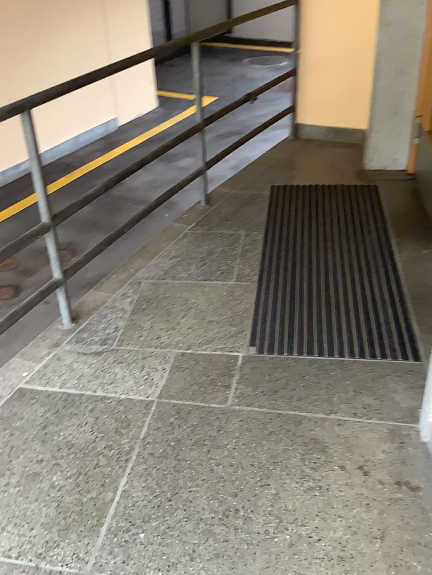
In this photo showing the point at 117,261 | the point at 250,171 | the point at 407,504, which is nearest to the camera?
the point at 407,504

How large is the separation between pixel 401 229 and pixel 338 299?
82 centimetres

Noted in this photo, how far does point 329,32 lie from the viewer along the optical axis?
4.20 metres

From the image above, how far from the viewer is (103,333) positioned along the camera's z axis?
2.56 m

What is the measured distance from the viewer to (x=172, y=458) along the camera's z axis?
1947 millimetres

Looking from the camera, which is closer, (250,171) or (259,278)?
(259,278)

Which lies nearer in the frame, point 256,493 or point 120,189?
point 256,493

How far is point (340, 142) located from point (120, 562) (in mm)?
3533

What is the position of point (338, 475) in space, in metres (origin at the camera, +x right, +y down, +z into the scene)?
(0.37, 0.57, 1.85)

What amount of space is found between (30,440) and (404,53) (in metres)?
2.99

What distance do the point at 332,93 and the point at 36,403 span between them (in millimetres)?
3194

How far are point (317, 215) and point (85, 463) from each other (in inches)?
80.6

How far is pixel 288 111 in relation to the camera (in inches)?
180

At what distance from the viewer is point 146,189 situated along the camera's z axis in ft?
10.0

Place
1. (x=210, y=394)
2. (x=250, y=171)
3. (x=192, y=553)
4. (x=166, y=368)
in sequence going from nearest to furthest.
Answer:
(x=192, y=553) → (x=210, y=394) → (x=166, y=368) → (x=250, y=171)

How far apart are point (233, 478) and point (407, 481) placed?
0.51m

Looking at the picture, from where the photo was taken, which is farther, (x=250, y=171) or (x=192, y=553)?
(x=250, y=171)

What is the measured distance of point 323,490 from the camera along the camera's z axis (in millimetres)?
1801

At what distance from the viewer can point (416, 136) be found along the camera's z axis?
3.69m

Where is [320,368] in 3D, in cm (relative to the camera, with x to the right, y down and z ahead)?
(39, 30, 229)

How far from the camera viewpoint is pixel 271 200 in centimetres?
361

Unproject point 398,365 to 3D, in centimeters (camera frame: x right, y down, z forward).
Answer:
(68, 29, 228)

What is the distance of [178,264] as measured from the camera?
3053mm
